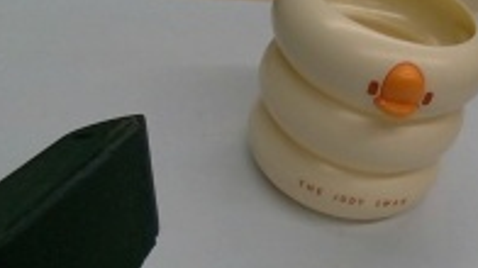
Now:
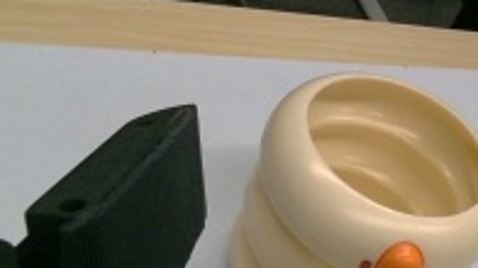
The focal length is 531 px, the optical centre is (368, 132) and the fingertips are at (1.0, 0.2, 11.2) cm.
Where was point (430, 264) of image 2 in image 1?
[430, 85]
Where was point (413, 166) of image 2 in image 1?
[406, 36]
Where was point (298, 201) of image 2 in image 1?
[311, 45]
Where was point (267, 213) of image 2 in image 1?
[282, 69]
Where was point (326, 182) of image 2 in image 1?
[337, 27]
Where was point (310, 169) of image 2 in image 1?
[322, 17]
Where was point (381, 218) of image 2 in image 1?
[384, 48]
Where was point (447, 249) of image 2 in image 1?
[445, 77]
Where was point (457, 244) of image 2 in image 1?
[453, 74]
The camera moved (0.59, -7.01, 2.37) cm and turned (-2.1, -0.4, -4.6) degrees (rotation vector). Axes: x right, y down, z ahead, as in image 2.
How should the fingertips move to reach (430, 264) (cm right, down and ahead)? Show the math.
Match in image 1: (430, 85)
Lens distortion: small
Without the rotation = (430, 85) rotated by (2.1, 0.4, 4.6) degrees = (438, 71)
Shift in y = 71 - 264 = -193 px
Pixels from centre = 71 - 132 = -61 px
Depth = (focal length × move down - pixels from centre × move ahead) / shift = (531 × (-7.01) - (-61) × 2.37) / (-193) = (-3722.31 - (-144.57)) / (-193) = -3577.74 / (-193) = 18.5 cm
Right of the camera = (x - centre x) × depth / focal length = (430 - 368) × 18.5 / 531 = 2.2 cm
Down from the camera = (y - centre y) × depth / focal length = (264 - 132) × 18.5 / 531 = 4.6 cm
Offset = (right, down, depth) - fingertips = (2.2, 4.6, 18.5) - (1.0, 0.2, 11.2) = (1.2, 4.4, 7.3) cm
Is that point where the fingertips would close? no
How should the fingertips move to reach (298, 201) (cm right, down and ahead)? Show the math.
Match in image 1: (311, 45)
Lens distortion: small
Without the rotation = (311, 45) rotated by (2.1, 0.4, 4.6) degrees = (322, 21)
Shift in y = 21 - 201 = -180 px
Pixels from centre = 21 - 132 = -111 px
Depth = (focal length × move down - pixels from centre × move ahead) / shift = (531 × (-7.01) - (-111) × 2.37) / (-180) = (-3722.31 - (-263.07)) / (-180) = -3459.24 / (-180) = 19.2 cm
Right of the camera = (x - centre x) × depth / focal length = (298 - 368) × 19.2 / 531 = -2.5 cm
Down from the camera = (y - centre y) × depth / focal length = (201 - 132) × 19.2 / 531 = 2.5 cm
Offset = (right, down, depth) - fingertips = (-2.5, 2.5, 19.2) - (1.0, 0.2, 11.2) = (-3.5, 2.3, 8.0) cm
Is that point where the fingertips would close? no
